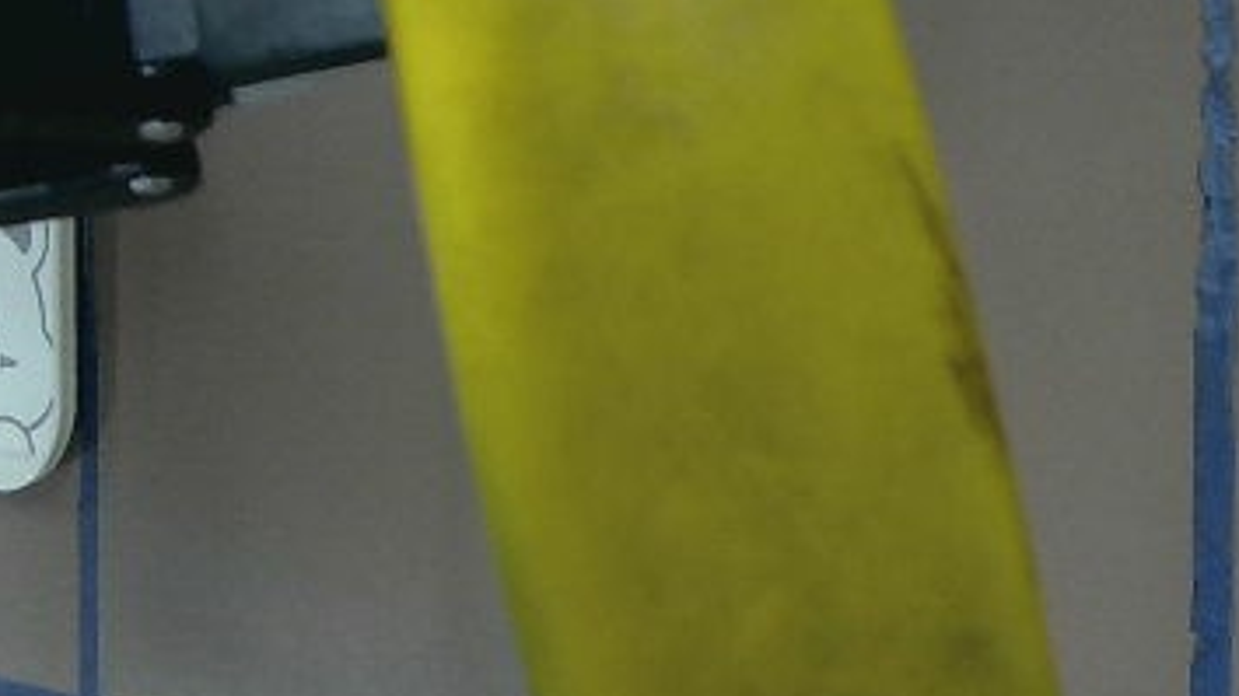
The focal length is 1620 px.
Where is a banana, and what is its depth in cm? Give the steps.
Position in the image: (722, 386)
Edges: (427, 237), (921, 121)
Span in the image = √((921 − 427)² + (237 − 121)²) = 507 px
Physical span ≈ 4.2 cm
Depth = focal length × physical span ÷ span in the image = 1620 × 4.2 ÷ 507 = 13.4 cm
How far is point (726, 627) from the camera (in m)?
0.12
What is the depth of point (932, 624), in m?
0.13
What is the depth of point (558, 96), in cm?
13.0
